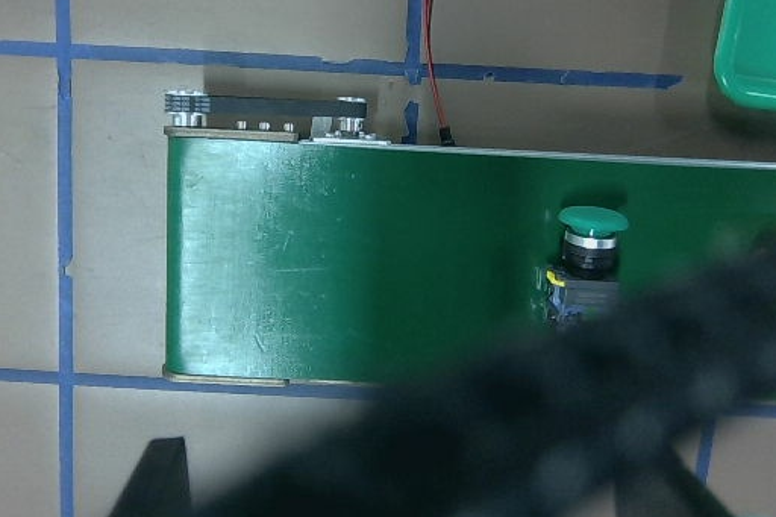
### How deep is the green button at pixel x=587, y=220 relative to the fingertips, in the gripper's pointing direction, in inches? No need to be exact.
10 in

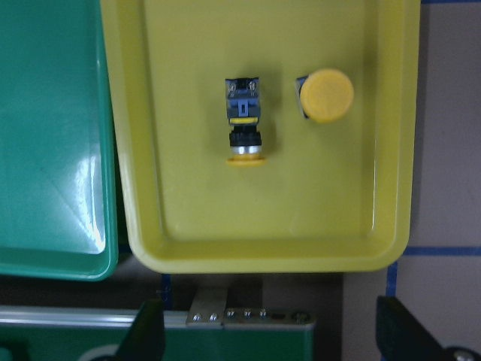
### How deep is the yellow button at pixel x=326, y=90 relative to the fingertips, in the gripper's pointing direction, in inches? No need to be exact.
4 in

